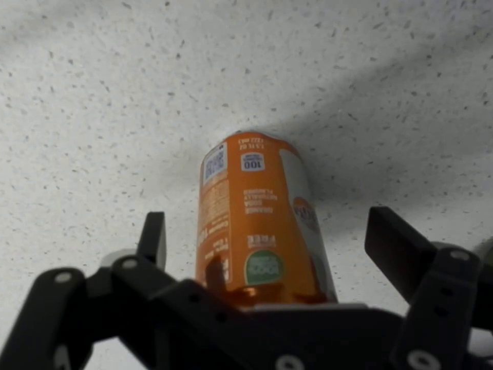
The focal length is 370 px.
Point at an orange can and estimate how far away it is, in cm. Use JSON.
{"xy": [262, 257], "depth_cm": 13.7}
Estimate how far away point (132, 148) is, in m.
0.210
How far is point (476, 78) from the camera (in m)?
0.176
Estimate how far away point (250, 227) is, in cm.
14.8
